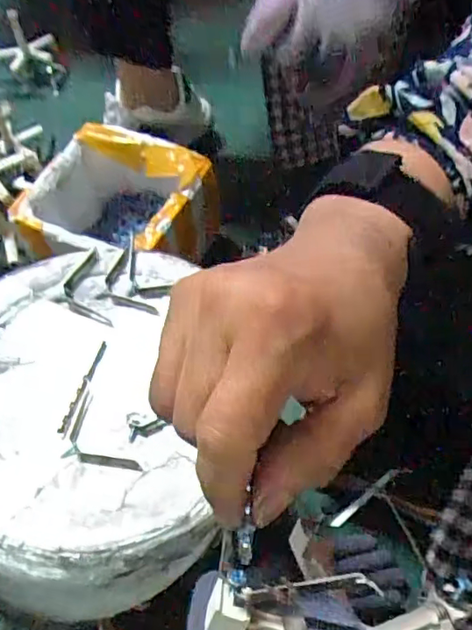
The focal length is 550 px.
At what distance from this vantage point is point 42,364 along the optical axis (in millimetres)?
434

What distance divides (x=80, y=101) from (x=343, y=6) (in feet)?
2.464

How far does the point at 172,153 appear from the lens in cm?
73.2

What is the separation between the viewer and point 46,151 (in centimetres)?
93.4

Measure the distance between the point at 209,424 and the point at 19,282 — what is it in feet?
1.131

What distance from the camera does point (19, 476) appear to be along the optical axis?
37.8 cm

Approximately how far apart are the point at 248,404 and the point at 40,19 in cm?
102.7

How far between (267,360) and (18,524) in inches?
10.94

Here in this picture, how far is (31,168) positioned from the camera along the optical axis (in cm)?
79.1

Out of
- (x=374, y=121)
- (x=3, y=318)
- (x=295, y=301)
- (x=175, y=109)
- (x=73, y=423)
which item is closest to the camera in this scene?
(x=295, y=301)

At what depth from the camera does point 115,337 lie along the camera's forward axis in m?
0.442

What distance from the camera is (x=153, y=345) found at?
43.6 cm

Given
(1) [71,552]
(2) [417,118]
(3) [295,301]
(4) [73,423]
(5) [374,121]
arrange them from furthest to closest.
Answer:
(4) [73,423] > (1) [71,552] > (5) [374,121] > (2) [417,118] > (3) [295,301]

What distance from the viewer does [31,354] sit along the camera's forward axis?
43.7 centimetres

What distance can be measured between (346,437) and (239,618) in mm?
72

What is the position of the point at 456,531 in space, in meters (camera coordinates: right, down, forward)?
(0.143, 0.141, 0.356)

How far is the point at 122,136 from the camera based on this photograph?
2.443ft

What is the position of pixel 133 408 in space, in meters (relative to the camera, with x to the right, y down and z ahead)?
(-0.076, 0.069, 0.405)

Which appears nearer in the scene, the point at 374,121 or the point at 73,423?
the point at 374,121

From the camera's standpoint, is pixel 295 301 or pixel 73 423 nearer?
pixel 295 301

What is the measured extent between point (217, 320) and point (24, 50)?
1.030 metres

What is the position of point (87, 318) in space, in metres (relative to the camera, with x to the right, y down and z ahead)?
(-0.123, 0.003, 0.454)

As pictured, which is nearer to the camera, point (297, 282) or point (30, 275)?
point (297, 282)
